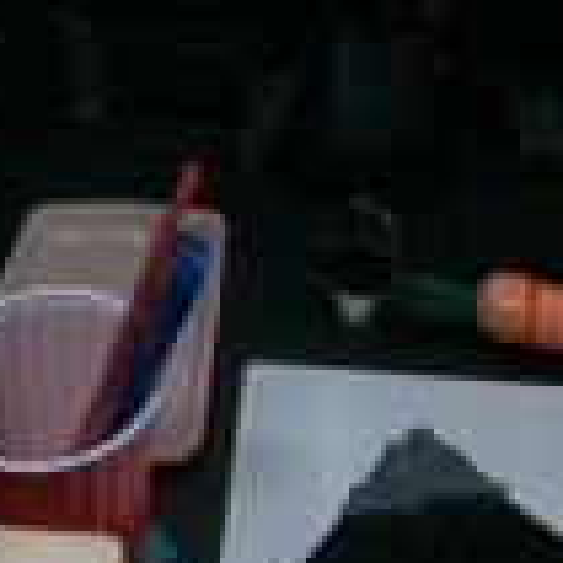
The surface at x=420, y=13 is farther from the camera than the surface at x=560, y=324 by 13 cm.
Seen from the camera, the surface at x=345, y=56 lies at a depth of 67 cm.
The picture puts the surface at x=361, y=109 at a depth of 68 cm.
